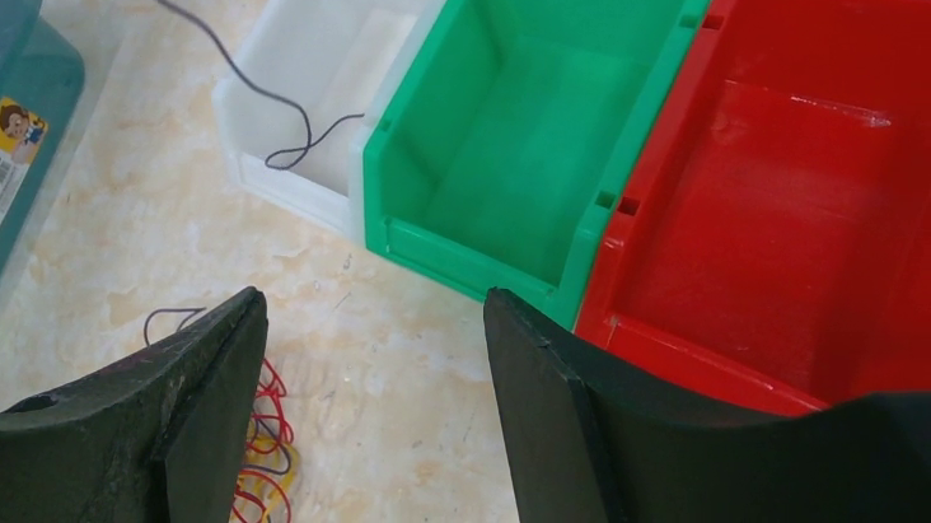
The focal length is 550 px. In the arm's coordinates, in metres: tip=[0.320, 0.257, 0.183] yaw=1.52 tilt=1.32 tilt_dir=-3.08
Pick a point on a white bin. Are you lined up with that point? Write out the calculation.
White bin: pixel (345, 23)
Going straight down, the gripper lands at: (505, 381)
Offset right in the image ≈ -0.088 m
Offset up in the image ≈ 0.249 m
Image right, in the arm's axes = (cos(yaw), sin(yaw)) = (cos(1.52), sin(1.52)) = (0.051, 0.999)
Image up, in the arm's axes = (-sin(yaw), cos(yaw)) = (-0.999, 0.051)
Move = offset right · image right + offset up · image up = -0.088 · (0.051, 0.999) + 0.249 · (-0.999, 0.051) = (-0.253, -0.075) m
New position = tip + move = (0.320, 0.257) + (-0.253, -0.075) = (0.067, 0.182) m
Distance to move = √((-0.253)² + (-0.075)²) = 0.264 m
Lined up (within 0.02 m)? 0.264 ≥ 0.02, so no
